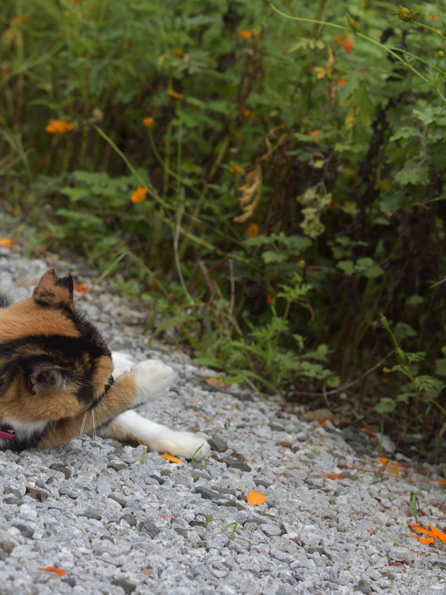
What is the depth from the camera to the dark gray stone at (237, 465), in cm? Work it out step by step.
Edges: (224, 461), (251, 468)
True size across the view: about 13.0 cm
Size in pixels = sqrt((251 - 224)^2 + (468 - 461)^2) = 28 px
Focal length: about 730 px
Distance = focal length * true size / size in pixels = 730 * 13.0 / 28 = 338.9 cm
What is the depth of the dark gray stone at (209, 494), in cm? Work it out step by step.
Edges: (195, 487), (225, 499)
True size across the view: about 13.6 cm
Size in pixels = sqrt((225 - 195)^2 + (499 - 487)^2) = 32 px
Distance = focal length * true size / size in pixels = 730 * 13.6 / 32 = 310.2 cm
